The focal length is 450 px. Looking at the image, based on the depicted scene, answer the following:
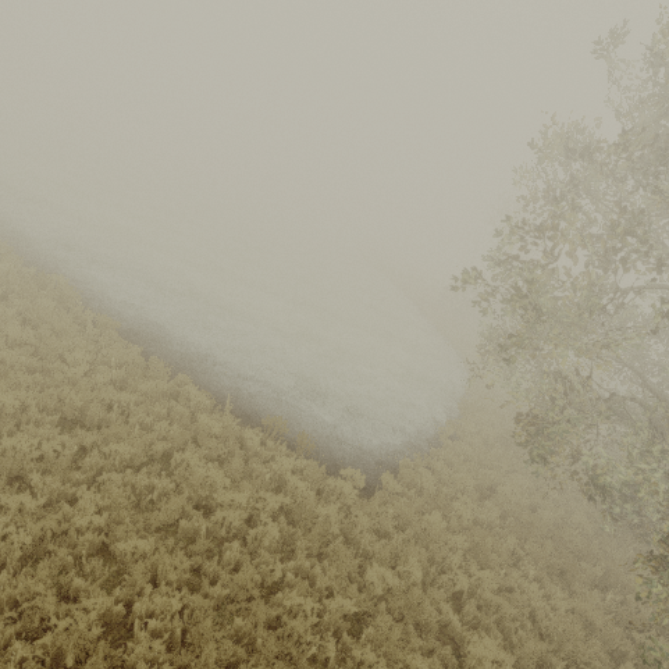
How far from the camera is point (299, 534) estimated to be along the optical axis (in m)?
7.75

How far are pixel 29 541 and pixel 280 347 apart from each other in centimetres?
1170

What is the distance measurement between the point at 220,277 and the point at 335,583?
58.9 feet

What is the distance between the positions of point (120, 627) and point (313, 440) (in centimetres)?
641

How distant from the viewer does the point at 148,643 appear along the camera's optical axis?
198 inches

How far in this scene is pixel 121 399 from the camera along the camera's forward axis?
30.0 feet

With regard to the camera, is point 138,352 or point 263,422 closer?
point 263,422

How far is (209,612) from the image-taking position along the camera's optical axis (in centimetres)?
577

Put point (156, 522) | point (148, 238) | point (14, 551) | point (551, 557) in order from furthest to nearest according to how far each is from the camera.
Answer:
point (148, 238)
point (551, 557)
point (156, 522)
point (14, 551)

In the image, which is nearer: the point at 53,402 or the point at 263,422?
the point at 53,402

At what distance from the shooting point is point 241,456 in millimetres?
9441

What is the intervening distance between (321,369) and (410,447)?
15.4 feet

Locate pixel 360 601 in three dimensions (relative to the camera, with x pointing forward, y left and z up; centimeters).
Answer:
(691, -40, -417)

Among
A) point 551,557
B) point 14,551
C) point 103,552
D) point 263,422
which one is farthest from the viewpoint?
point 551,557

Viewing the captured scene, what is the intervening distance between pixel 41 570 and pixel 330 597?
4.20m

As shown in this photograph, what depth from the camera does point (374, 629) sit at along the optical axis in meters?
6.76

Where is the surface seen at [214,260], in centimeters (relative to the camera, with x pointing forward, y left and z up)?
(2535, 688, 420)

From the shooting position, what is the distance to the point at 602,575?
1079cm

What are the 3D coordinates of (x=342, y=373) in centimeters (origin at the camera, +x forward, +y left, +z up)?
(1703, -30, -150)

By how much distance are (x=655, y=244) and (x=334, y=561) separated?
33.3ft

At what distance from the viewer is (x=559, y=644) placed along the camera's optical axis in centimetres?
800

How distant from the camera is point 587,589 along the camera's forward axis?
9781mm

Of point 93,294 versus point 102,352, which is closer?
point 102,352
